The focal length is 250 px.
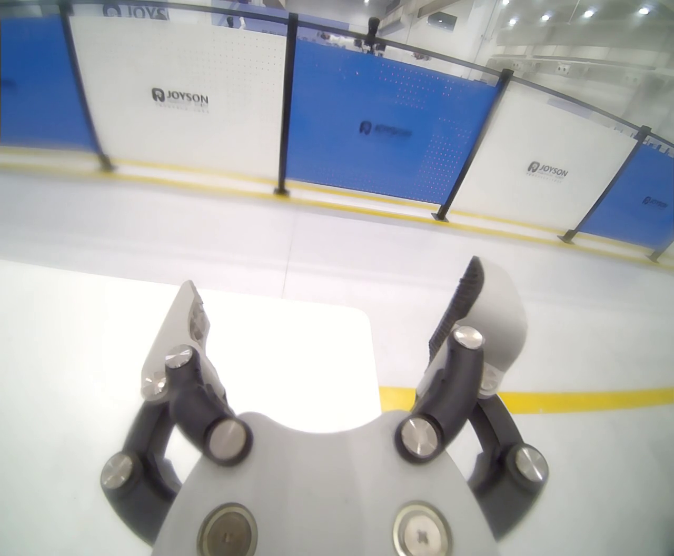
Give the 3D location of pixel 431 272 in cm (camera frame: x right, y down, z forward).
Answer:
(63.4, 4.7, 164.7)

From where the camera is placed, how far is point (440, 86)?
1.680m

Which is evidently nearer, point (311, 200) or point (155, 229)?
point (155, 229)

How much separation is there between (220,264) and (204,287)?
0.602ft

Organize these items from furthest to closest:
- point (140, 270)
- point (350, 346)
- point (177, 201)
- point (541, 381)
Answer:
1. point (177, 201)
2. point (140, 270)
3. point (541, 381)
4. point (350, 346)

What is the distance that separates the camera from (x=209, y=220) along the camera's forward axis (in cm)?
164.6

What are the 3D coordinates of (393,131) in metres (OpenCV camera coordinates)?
(0.437, -0.996, 1.861)

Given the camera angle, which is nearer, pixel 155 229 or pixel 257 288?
pixel 257 288

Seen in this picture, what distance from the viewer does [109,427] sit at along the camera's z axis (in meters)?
0.286

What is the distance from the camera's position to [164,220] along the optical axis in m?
1.577

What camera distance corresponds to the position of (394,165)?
6.627ft

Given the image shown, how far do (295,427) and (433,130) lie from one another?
2.107 m

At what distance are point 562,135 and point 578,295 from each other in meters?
1.240

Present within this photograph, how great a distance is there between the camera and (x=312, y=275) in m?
1.440

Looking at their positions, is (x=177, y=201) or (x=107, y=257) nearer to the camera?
(x=107, y=257)

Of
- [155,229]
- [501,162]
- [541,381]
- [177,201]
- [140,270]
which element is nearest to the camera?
[541,381]

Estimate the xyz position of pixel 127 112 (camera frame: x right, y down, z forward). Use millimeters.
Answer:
(-1501, -1109, 1739)

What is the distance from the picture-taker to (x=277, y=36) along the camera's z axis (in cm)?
150.1

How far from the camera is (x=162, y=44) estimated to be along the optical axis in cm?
148.5

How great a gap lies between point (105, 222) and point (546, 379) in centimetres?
256.2

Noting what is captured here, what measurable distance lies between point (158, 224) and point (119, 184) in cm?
62.9

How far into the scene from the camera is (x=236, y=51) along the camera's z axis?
1.538 metres

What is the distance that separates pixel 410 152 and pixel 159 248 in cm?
185.1
